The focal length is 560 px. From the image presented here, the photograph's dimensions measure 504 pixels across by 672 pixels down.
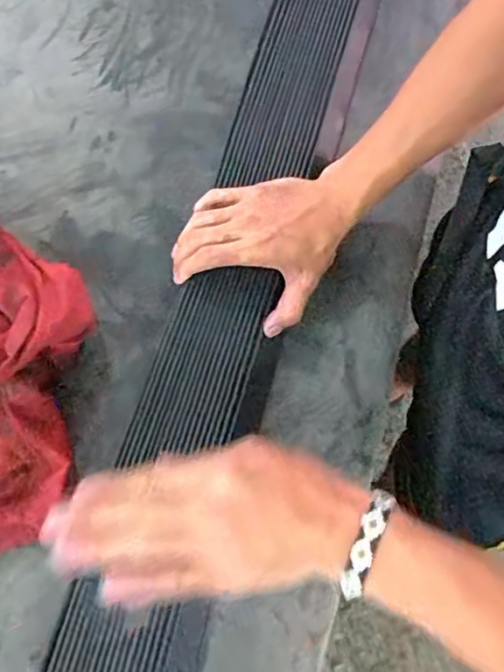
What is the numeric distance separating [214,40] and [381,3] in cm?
19.9

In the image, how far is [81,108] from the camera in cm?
55.8

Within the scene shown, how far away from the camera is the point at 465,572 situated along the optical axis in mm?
340

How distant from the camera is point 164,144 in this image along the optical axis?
55.4 cm

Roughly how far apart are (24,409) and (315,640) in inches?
11.39

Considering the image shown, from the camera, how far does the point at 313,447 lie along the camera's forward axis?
0.502 metres

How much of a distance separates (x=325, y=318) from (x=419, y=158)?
0.165 metres

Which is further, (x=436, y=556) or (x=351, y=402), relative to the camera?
(x=351, y=402)

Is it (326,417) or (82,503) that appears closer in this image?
(82,503)

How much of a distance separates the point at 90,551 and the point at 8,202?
0.335m

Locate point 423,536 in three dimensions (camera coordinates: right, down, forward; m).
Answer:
(0.101, 0.114, 0.361)

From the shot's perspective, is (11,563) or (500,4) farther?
(11,563)

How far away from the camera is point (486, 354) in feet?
1.460

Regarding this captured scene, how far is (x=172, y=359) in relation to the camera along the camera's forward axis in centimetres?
51.2

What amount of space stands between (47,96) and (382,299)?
1.323 ft

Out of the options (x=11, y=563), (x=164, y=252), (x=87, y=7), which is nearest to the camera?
(x=11, y=563)

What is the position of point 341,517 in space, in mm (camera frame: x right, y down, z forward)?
(55, 106, 372)

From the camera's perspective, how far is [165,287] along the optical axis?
518 millimetres

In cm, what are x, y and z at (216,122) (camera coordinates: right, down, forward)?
(-3.7, -22.5, 56.1)

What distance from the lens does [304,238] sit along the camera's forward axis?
18.91 inches

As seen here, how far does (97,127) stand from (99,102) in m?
0.031

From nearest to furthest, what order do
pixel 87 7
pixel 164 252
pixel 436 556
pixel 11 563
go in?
1. pixel 436 556
2. pixel 11 563
3. pixel 164 252
4. pixel 87 7

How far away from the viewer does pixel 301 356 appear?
0.514m
